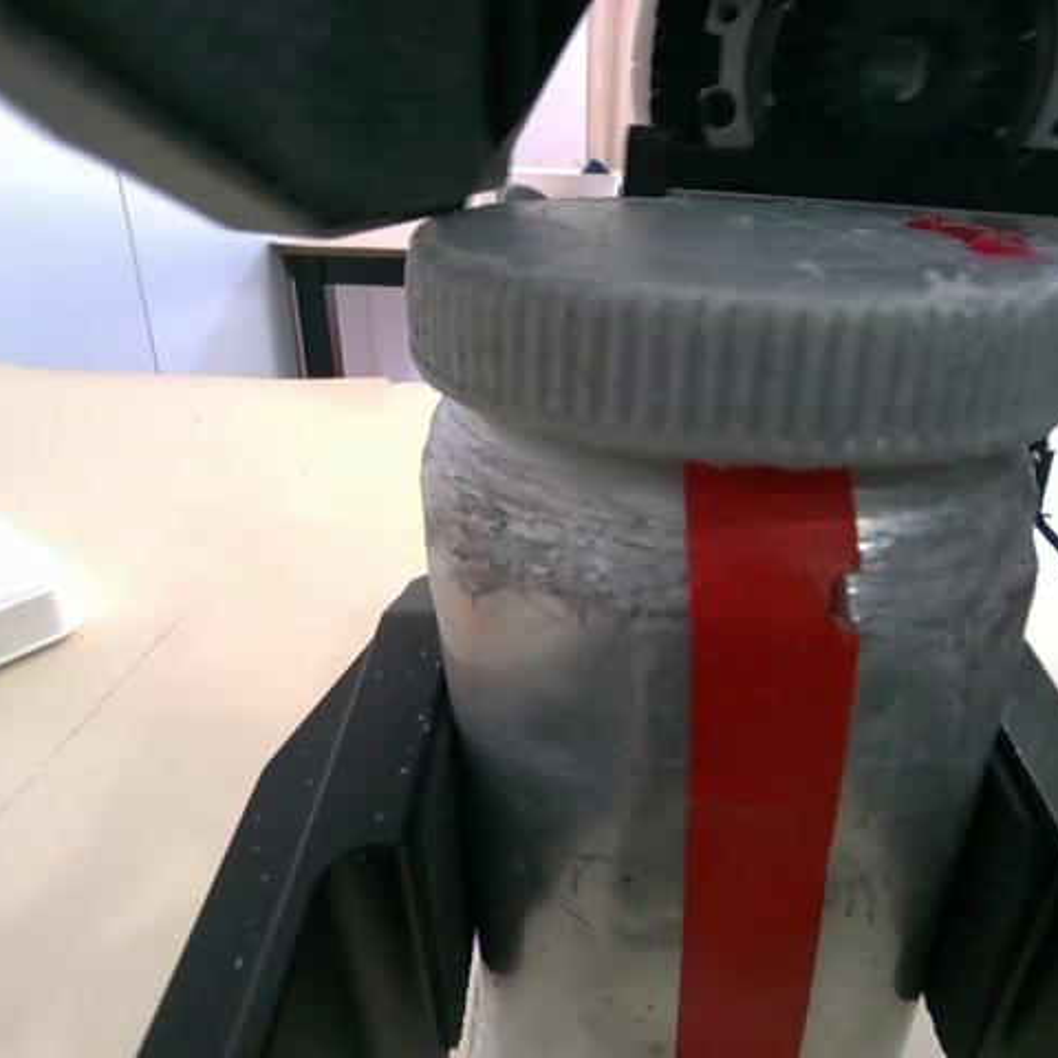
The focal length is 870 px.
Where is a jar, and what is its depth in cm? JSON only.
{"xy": [657, 728], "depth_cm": 5.6}
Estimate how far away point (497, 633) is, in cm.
5.9
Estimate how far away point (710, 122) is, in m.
0.098
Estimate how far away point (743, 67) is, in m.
0.094
